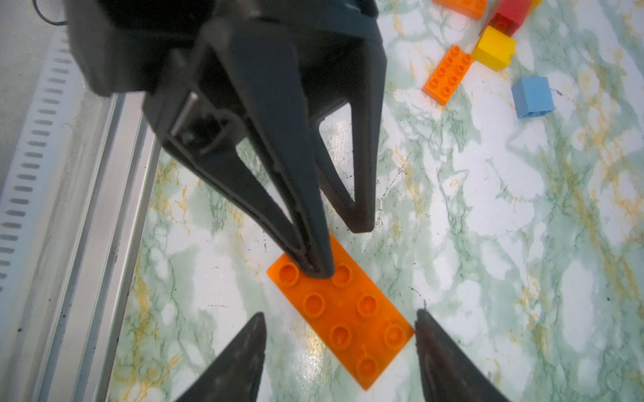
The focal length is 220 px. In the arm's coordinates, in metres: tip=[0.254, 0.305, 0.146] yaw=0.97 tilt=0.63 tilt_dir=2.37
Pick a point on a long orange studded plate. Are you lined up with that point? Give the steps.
Long orange studded plate: at (366, 306)
Spot straight below the gripper: (346, 326)
Error right in the picture ≈ 0.008 m
Error up in the picture ≈ 0.008 m
Picture right, in the arm's axes = (cos(yaw), sin(yaw)) = (cos(0.97), sin(0.97)) = (0.565, 0.825)
Picture up, in the arm's axes = (-sin(yaw), cos(yaw)) = (-0.825, 0.565)
Move = error right × picture right + error up × picture up = 0.008 × (0.565, 0.825) + 0.008 × (-0.825, 0.565) = (-0.002, 0.011) m
New position = tip + move = (0.254, 0.305) + (-0.002, 0.011) = (0.252, 0.316) m
Length of the move = √((-0.002)² + 0.011²) = 0.011 m
Lined up (within 0.02 m)? 0.011 < 0.02, so yes
